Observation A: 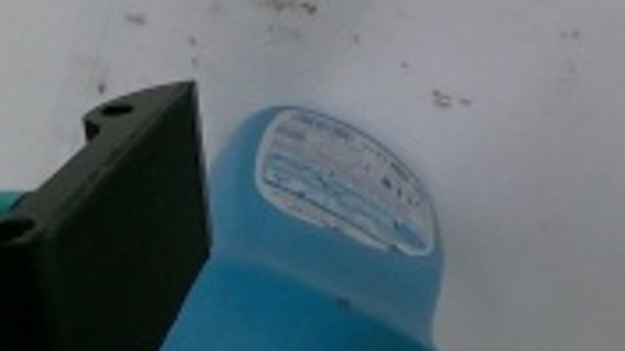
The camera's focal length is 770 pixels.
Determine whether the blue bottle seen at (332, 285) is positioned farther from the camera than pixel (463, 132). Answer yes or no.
no
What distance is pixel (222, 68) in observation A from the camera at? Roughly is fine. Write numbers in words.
three hundred twenty millimetres
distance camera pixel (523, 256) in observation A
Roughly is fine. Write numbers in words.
three hundred thirty-two millimetres
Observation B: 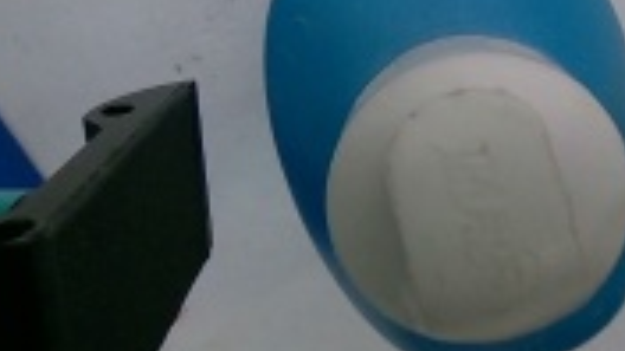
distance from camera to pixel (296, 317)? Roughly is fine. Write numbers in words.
three hundred four millimetres
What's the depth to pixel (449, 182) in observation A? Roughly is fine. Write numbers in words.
three hundred twenty-five millimetres
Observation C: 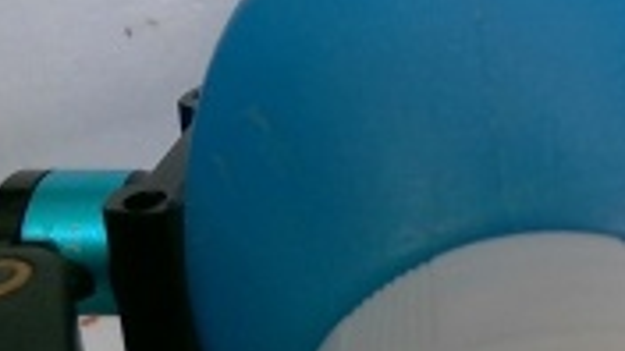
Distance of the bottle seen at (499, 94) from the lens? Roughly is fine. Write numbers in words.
seventy millimetres
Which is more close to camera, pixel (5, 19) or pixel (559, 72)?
pixel (559, 72)
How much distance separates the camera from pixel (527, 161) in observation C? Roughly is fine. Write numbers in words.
sixty-eight millimetres
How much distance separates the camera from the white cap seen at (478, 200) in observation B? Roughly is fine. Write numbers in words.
eighty millimetres
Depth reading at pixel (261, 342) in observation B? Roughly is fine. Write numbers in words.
three hundred nine millimetres
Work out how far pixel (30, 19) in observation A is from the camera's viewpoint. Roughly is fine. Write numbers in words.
three hundred twenty-one millimetres
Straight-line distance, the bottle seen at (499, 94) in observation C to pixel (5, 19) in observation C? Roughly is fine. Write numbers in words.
one hundred ninety-three millimetres
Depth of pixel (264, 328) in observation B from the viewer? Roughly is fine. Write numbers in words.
three hundred six millimetres
